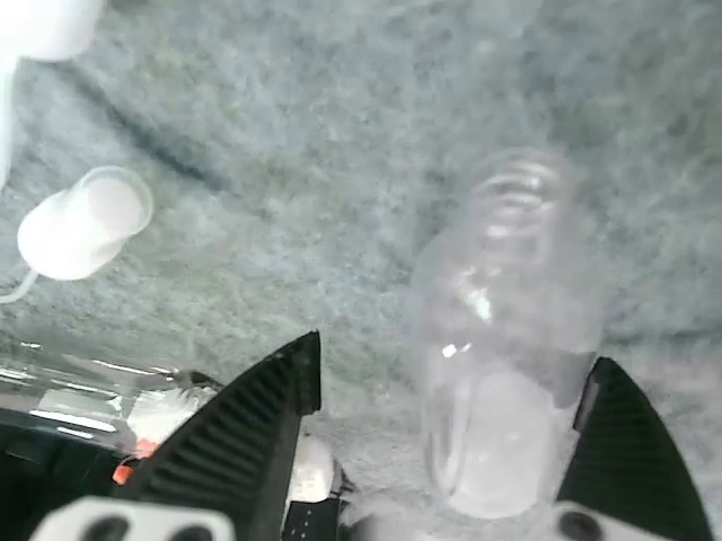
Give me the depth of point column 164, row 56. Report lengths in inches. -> 4.4 in
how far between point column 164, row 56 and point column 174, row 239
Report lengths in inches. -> 2.2 in
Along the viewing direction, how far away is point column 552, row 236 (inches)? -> 4.7 in
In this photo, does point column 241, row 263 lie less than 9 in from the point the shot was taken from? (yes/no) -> yes
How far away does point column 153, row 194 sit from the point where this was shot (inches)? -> 5.4 in
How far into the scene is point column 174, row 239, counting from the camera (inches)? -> 5.9 in
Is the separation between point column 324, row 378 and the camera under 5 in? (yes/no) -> no
